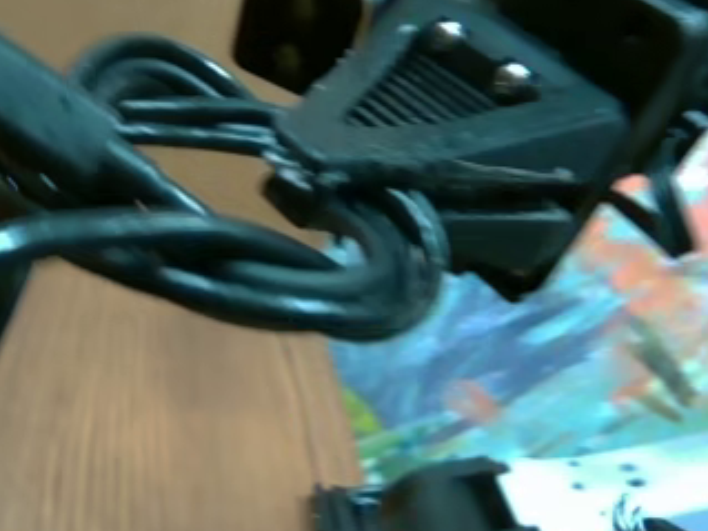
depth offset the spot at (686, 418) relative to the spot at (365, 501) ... 27 in
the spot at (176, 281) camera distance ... 4 in
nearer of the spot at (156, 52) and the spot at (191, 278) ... the spot at (191, 278)
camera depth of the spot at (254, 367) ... 27 in
